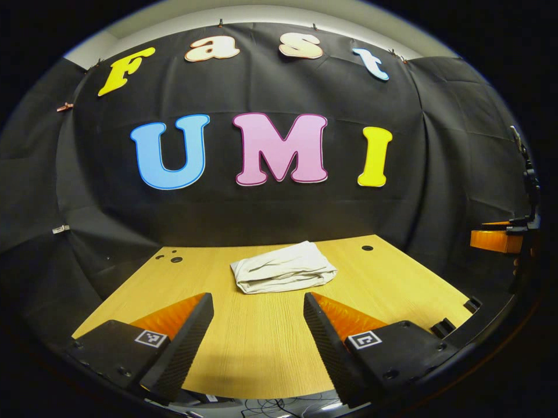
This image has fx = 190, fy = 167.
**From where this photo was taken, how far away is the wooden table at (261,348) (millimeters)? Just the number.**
295

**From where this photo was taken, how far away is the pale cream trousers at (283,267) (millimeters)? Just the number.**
569

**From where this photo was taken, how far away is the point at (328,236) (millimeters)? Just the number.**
849

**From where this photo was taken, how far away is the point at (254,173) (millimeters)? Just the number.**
664

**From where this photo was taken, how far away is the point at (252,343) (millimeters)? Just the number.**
308

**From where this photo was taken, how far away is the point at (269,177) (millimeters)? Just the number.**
687

